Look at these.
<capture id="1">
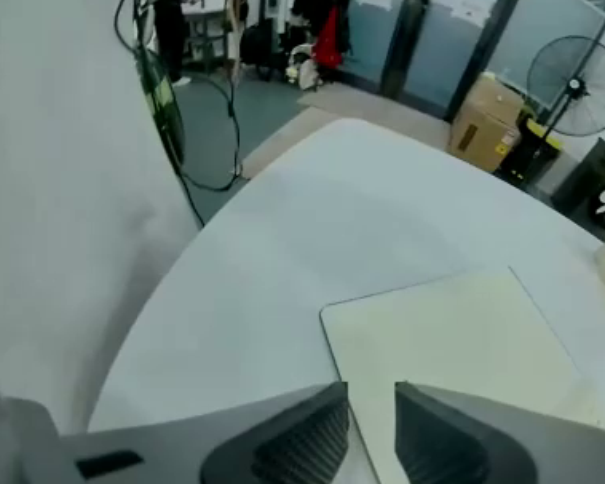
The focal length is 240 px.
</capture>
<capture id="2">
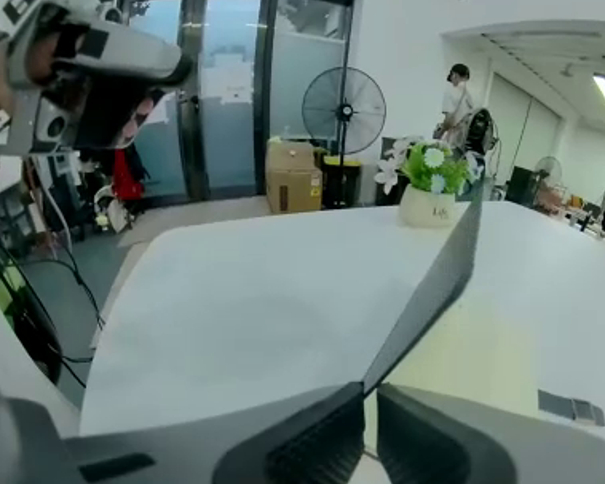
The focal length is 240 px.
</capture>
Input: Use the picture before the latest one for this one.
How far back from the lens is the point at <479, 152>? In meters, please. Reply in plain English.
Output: Roughly 1.696 metres from the viewpoint.
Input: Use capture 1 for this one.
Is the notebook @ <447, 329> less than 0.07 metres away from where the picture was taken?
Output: No
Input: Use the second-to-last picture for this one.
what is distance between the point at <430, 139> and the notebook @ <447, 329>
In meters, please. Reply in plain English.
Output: My estimate is 2.412 metres.
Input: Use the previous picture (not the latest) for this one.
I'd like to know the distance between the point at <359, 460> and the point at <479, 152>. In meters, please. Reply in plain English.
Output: The distance is about 2.392 metres.
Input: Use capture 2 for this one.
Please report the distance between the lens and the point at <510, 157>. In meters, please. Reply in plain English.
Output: Maybe 3.680 metres.
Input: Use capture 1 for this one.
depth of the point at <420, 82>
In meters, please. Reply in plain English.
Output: The depth is 2.276 metres.
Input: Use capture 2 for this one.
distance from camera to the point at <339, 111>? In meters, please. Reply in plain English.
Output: It's 2.123 metres away.
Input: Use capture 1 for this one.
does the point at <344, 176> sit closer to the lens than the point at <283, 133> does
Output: Yes
